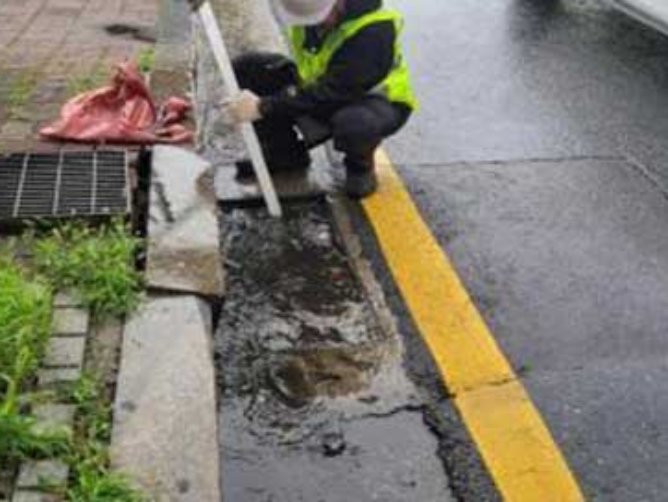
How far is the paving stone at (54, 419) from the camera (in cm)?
279.8
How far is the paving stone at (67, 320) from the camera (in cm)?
327.7
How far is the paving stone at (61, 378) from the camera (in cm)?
299.2
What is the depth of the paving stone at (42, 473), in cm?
259.4
